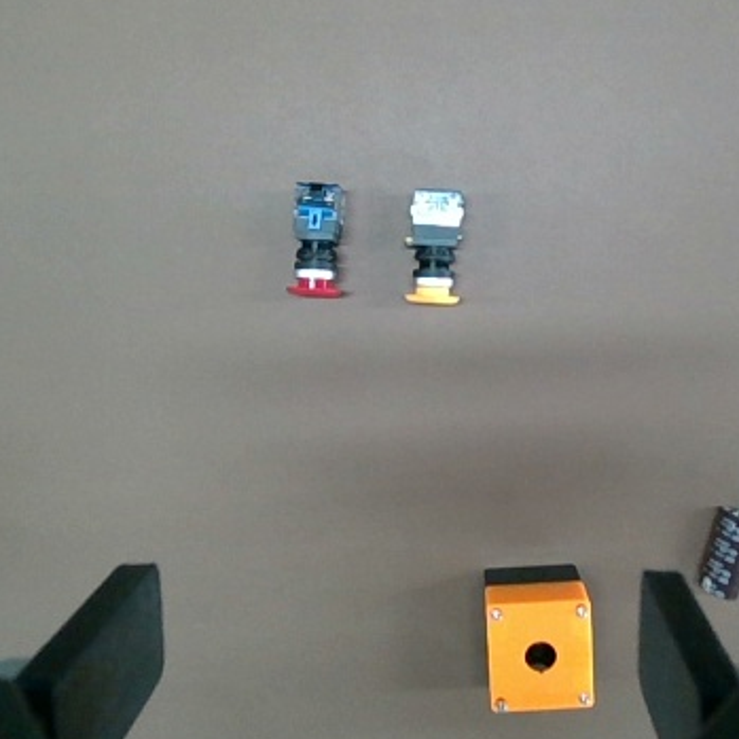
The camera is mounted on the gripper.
Looking at this wrist-camera photo, should the end effector go up or down to be pointed right at the orange box at <538, 613>?
A) up B) down
Answer:
B
The gripper needs to line up with the orange box at <538, 613>; what side-to-side move does that take?
A) left: 6.7 centimeters B) right: 6.7 centimeters
Answer:
B
Estimate how much forward motion is left before the fingertips draw even with the orange box at <538, 613>.
A) 37.6 centimeters B) 22.1 centimeters C) 7.6 centimeters D) 13.0 centimeters
Answer:
A
